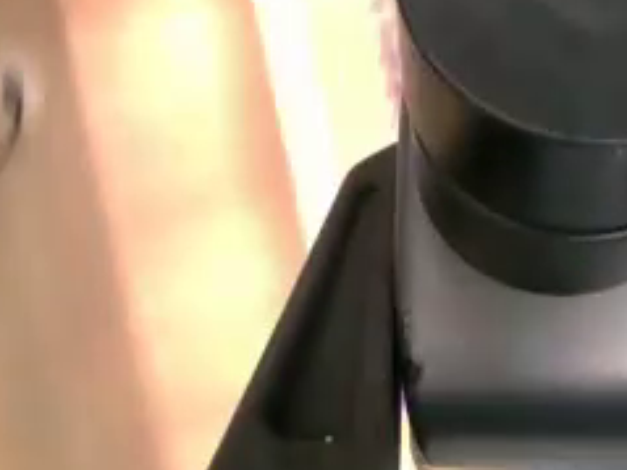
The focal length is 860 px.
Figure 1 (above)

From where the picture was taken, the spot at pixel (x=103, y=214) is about 0.46 m away.
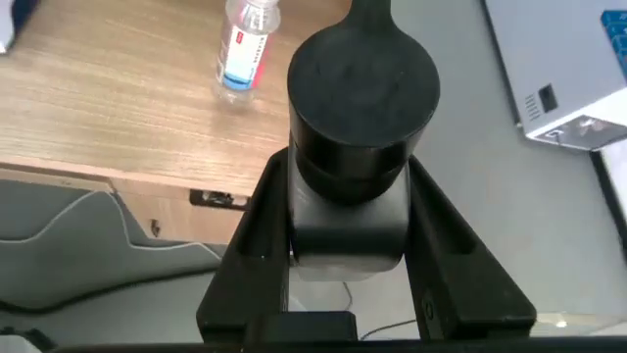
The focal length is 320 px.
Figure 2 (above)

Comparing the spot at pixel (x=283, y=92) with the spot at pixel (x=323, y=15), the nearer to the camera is the spot at pixel (x=283, y=92).
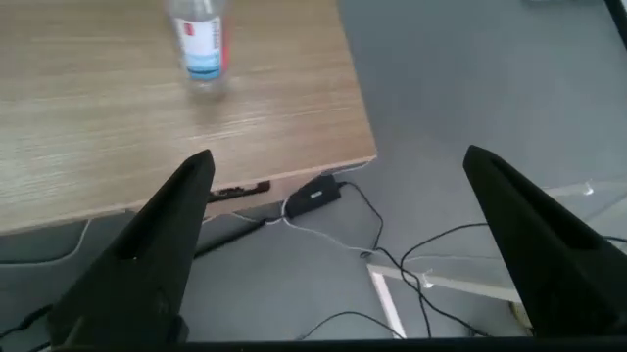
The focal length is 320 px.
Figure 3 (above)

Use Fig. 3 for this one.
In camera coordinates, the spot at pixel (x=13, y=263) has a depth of 0.78 m.
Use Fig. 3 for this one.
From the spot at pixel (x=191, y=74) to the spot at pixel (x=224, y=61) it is 0.04 m.
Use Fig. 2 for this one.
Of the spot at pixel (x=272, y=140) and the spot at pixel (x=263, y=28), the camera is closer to the spot at pixel (x=263, y=28).
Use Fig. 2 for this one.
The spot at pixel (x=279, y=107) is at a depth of 0.49 m.
